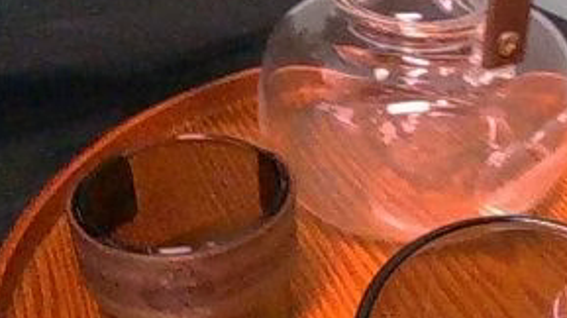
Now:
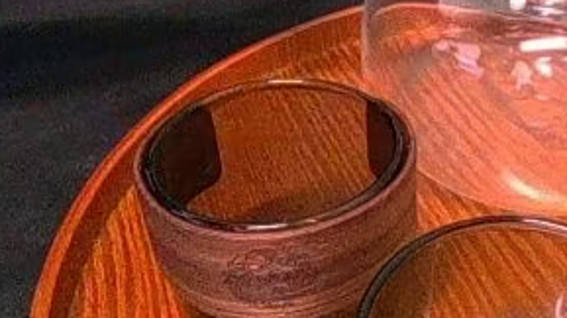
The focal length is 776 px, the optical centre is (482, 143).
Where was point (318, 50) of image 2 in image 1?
[219, 107]
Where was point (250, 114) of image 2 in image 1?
[162, 163]
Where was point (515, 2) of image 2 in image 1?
[379, 74]
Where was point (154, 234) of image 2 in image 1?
[82, 260]
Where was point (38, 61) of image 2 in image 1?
out of view
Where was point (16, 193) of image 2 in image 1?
out of view
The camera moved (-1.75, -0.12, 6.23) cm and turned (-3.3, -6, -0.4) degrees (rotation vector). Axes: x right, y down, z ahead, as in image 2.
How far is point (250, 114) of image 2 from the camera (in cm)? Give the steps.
Match in image 1: (162, 163)
Lens distortion: small
Corrected for the turn = (162, 163) rotated by (3.3, 6, 0.4) degrees = (253, 116)
Disparity in x = 253 - 250 = 3 px, too small to triangulate
Depth by eye: about 22.8 cm
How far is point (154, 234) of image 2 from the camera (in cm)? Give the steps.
Match in image 1: (82, 260)
Lens distortion: small
Corrected for the turn = (82, 260) rotated by (3.3, 6, 0.4) degrees = (182, 208)
Disparity in x = 182 - 154 = 28 px
Pixels from centre = 182 - 482 = -300 px
Depth = (focal length * move right - pixels from centre * move ahead) / disparity = (776 * (-1.75) - (-300) * 6.23) / 28 = (-1358 - (-1869)) / 28 = 511 / 28 = 18.2 cm
